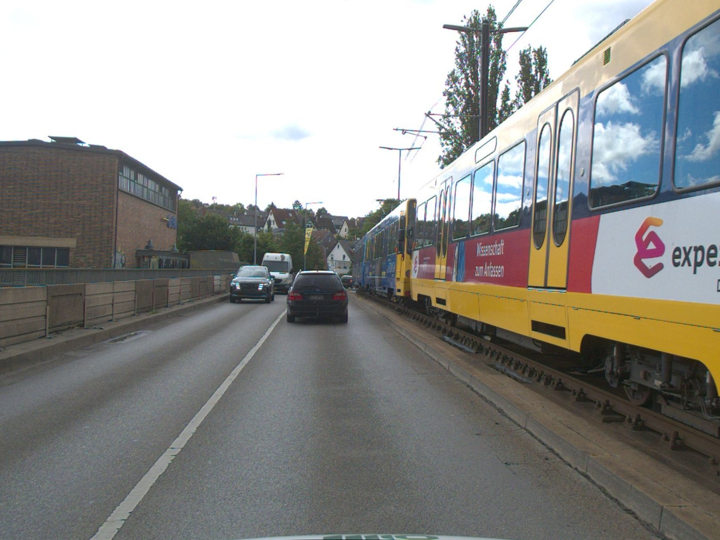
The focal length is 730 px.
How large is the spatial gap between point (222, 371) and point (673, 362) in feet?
22.5

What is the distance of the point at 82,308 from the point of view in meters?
14.9

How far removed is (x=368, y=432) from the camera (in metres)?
7.08

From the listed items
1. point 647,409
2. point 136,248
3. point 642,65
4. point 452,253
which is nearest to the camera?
point 642,65

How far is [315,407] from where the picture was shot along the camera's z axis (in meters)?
8.35

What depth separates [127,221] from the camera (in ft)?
174

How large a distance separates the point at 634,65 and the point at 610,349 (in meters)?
2.57

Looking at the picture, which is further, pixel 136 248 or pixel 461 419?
pixel 136 248

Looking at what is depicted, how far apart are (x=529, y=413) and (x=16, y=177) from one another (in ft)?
163

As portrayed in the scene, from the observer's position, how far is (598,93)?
735cm

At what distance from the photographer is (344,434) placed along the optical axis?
23.0ft

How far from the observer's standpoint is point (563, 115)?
816 cm

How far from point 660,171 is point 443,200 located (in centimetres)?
1005

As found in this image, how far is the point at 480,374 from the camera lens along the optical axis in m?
9.90

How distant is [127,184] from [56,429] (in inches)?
1912

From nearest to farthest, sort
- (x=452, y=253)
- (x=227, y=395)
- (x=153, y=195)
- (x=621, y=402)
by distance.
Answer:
1. (x=621, y=402)
2. (x=227, y=395)
3. (x=452, y=253)
4. (x=153, y=195)

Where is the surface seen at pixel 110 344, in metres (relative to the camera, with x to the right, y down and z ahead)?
(-5.16, 1.46, 14.95)

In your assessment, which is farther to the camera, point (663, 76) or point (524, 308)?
point (524, 308)

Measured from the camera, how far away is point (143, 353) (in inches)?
521

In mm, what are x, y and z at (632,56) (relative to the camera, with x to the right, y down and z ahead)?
(2406, -1795, 6468)

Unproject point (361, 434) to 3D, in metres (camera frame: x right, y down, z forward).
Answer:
(0.01, 1.50, 6.93)

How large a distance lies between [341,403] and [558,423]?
274cm
